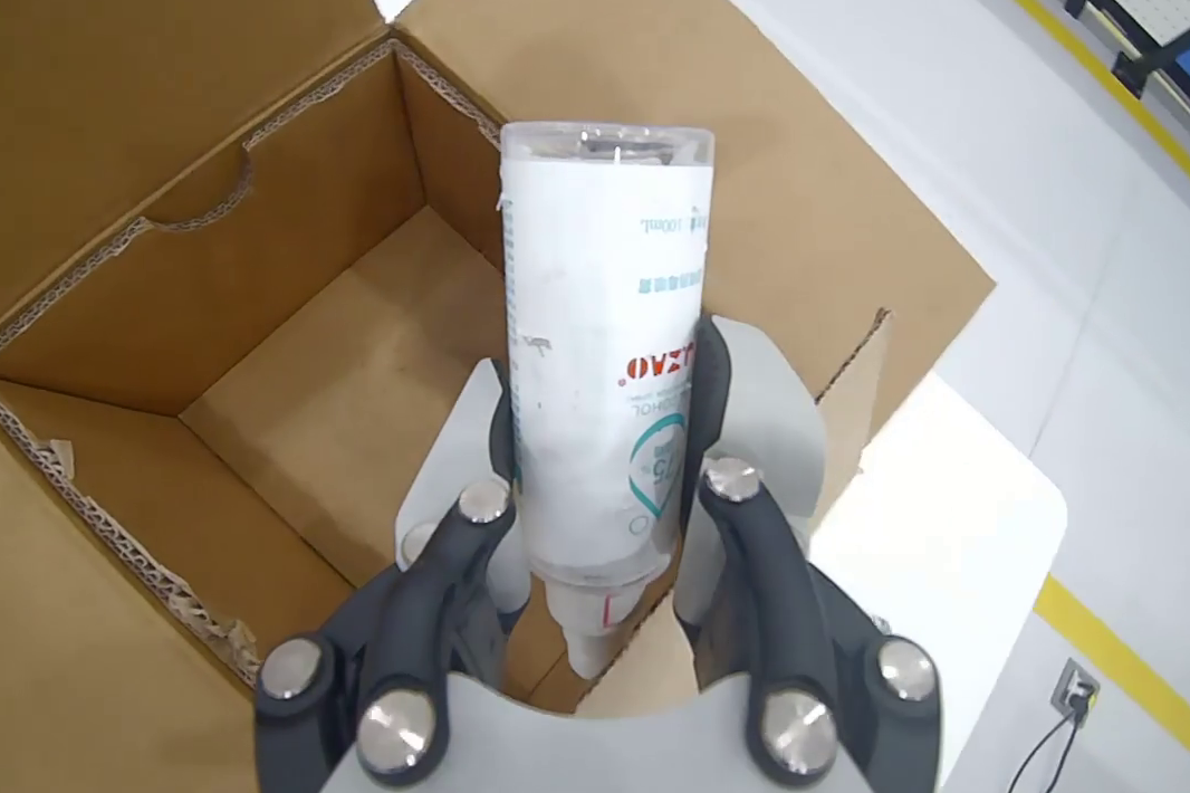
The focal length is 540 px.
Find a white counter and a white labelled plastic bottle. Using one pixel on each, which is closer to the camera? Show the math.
White counter: at (951, 464), depth ≈ 45.1 cm
White labelled plastic bottle: at (597, 250), depth ≈ 9.4 cm
Depths: 9.4 < 45.1
Closer: white labelled plastic bottle
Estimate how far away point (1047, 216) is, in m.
1.444
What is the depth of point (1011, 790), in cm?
101.8
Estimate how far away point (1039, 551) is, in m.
0.454
